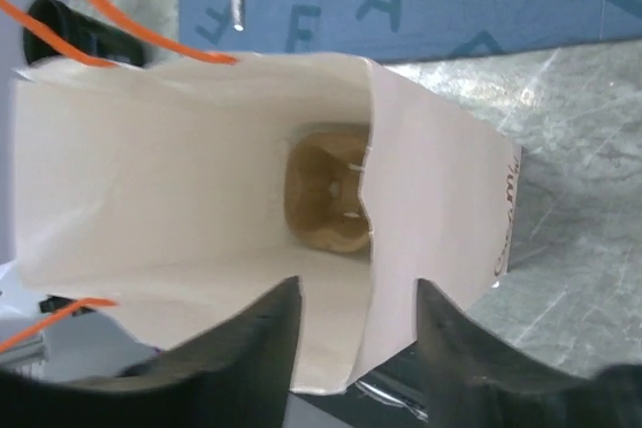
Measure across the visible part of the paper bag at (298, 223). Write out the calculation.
True size ~ 30.5 cm
Opposite edges: (16, 223), (510, 223)
Size in the image = 510 - 16 = 494 px
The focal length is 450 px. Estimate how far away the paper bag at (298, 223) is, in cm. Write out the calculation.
Distance = focal length * true size / size in the image = 450 * 30.5 / 494 = 27.8 cm
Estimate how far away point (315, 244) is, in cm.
42.8
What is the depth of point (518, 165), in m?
0.36
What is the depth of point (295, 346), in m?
0.15
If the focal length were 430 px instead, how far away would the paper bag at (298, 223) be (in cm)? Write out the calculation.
Distance = focal length * true size / size in the image = 430 * 30.5 / 494 = 26.5 cm
